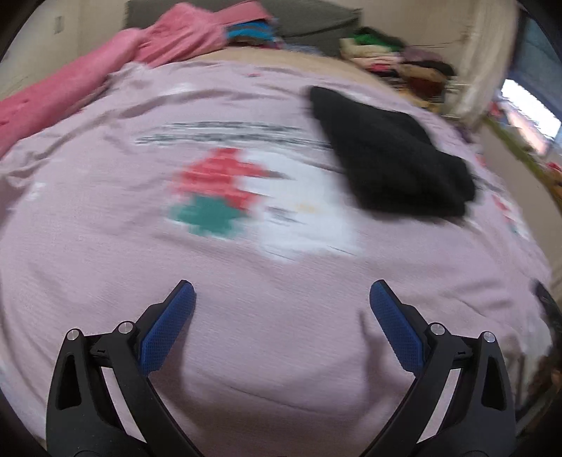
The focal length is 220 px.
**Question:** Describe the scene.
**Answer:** A two-fingered gripper reaches over a bed covered with a pale pink printed spread. A folded black garment lies on the bed, with a pile of cloth items and a curtain further back. A length of darker pink fabric runs along the far left side.

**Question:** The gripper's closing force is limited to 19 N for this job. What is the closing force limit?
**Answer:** The closing force limit is 19 N.

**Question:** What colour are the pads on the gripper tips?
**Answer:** Blue.

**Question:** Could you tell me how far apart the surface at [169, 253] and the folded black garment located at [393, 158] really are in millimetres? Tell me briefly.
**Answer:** Close to 194 millimeters.

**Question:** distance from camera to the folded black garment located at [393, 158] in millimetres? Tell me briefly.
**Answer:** About 170 millimeters from the camera.

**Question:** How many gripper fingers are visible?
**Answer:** Two gripper fingers are visible.

